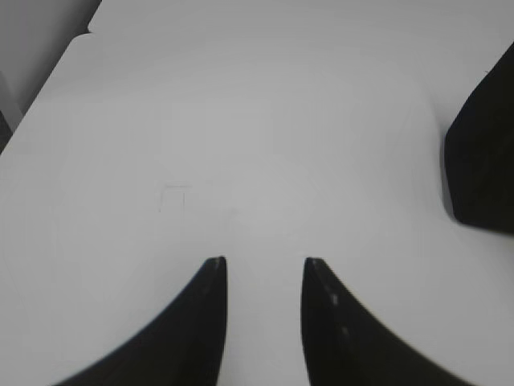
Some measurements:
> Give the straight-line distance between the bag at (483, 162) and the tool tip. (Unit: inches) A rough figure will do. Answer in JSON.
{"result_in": 13}
